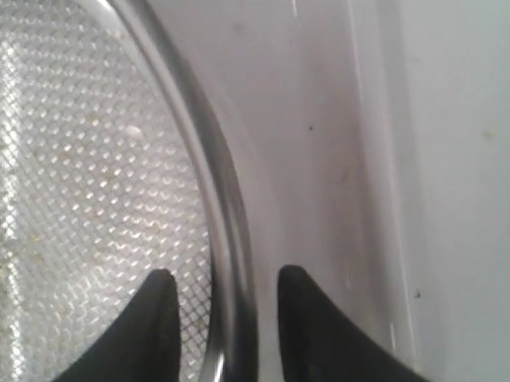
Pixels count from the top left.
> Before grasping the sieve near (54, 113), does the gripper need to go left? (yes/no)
Yes
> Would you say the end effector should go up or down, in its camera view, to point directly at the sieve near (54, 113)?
Up
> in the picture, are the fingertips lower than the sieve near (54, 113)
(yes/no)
Yes
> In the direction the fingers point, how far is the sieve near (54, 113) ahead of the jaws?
Around 3.3 centimeters
